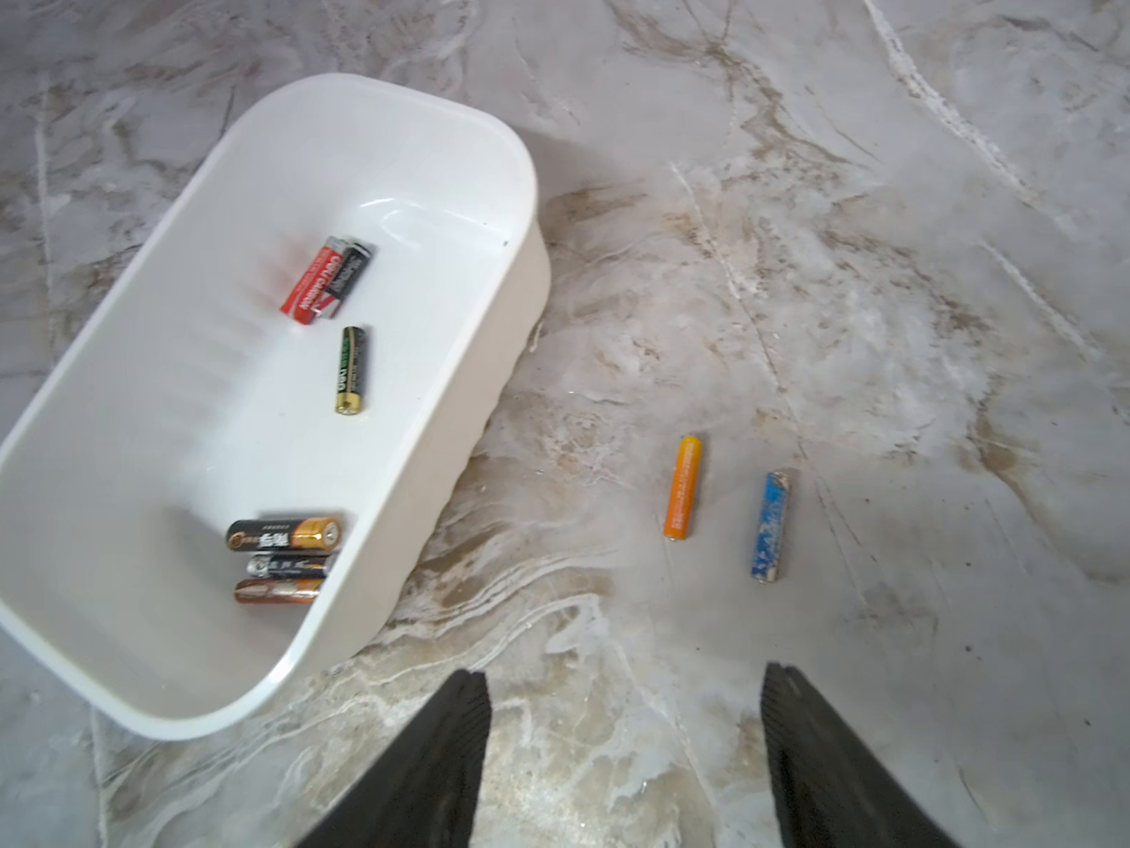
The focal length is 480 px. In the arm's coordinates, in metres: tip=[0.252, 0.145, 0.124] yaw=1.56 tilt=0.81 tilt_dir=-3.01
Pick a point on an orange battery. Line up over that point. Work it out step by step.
Orange battery: pixel (690, 449)
Going straight down, the gripper lands at: (668, 643)
Offset right in the picture ≈ 0.012 m
Offset up in the picture ≈ 0.075 m
Picture right, in the arm's axes = (cos(yaw), sin(yaw)) = (cos(1.56), sin(1.56)) = (0.011, 1.000)
Picture up, in the arm's axes = (-sin(yaw), cos(yaw)) = (-1.000, 0.011)
Move = offset right · picture right + offset up · picture up = 0.012 · (0.011, 1.000) + 0.075 · (-1.000, 0.011) = (-0.075, 0.013) m
Target = tip + move = (0.252, 0.145) + (-0.075, 0.013) = (0.177, 0.158) m
Distance to move = √((-0.075)² + 0.013²) = 0.076 m
Lined up before the move (within 0.02 m)? 0.076 ≥ 0.02, so no
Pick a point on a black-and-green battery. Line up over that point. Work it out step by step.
Black-and-green battery: pixel (356, 337)
Going straight down, the gripper lands at: (668, 643)
Offset right in the picture ≈ -0.161 m
Offset up in the picture ≈ 0.136 m
Picture right, in the arm's axes = (cos(yaw), sin(yaw)) = (cos(1.56), sin(1.56)) = (0.011, 1.000)
Picture up, in the arm's axes = (-sin(yaw), cos(yaw)) = (-1.000, 0.011)
Move = offset right · picture right + offset up · picture up = -0.161 · (0.011, 1.000) + 0.136 · (-1.000, 0.011) = (-0.138, -0.160) m
Target = tip + move = (0.252, 0.145) + (-0.138, -0.160) = (0.114, -0.015) m
Distance to move = √((-0.138)² + (-0.160)²) = 0.211 m
Lined up before the move (within 0.02 m)? 0.211 ≥ 0.02, so no
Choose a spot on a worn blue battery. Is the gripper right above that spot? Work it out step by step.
Worn blue battery: pixel (775, 490)
Going straight down, the gripper lands at: (668, 643)
Offset right in the picture ≈ 0.047 m
Offset up in the picture ≈ 0.058 m
Picture right, in the arm's axes = (cos(yaw), sin(yaw)) = (cos(1.56), sin(1.56)) = (0.011, 1.000)
Picture up, in the arm's axes = (-sin(yaw), cos(yaw)) = (-1.000, 0.011)
Move = offset right · picture right + offset up · picture up = 0.047 · (0.011, 1.000) + 0.058 · (-1.000, 0.011) = (-0.057, 0.048) m
Target = tip + move = (0.252, 0.145) + (-0.057, 0.048) = (0.195, 0.193) m
Distance to move = √((-0.057)² + 0.048²) = 0.075 m
Lined up (within 0.02 m)? 0.075 ≥ 0.02, so no
